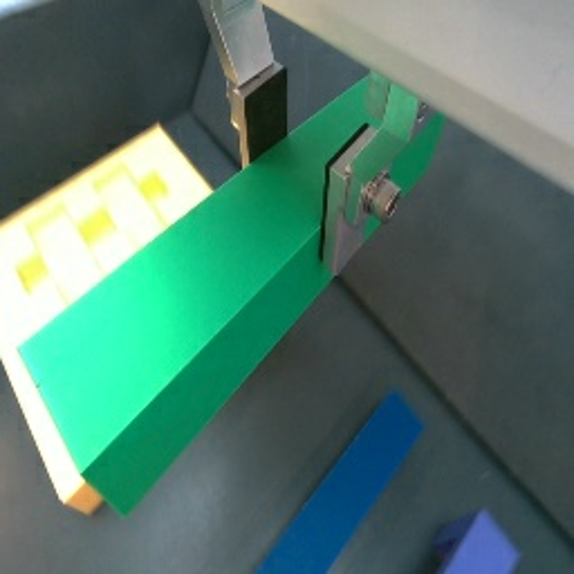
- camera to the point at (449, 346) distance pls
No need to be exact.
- 35cm.
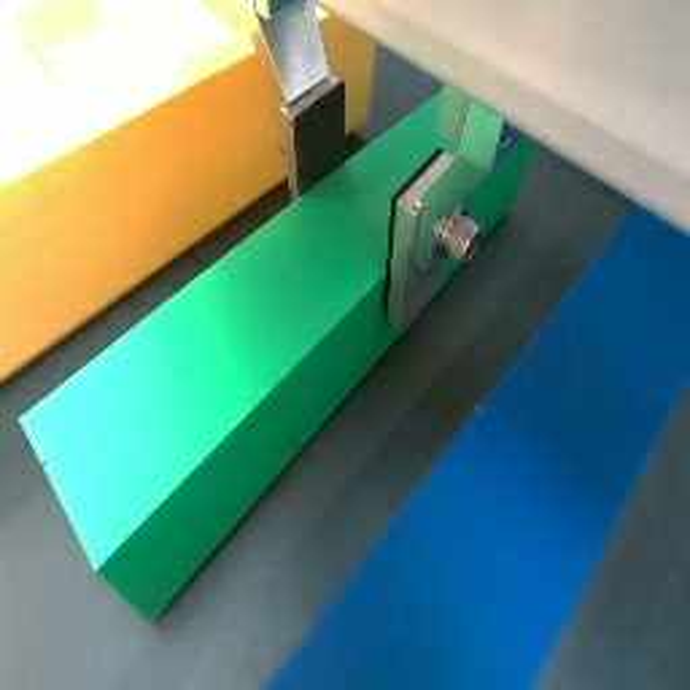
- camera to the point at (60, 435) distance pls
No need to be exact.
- 11cm.
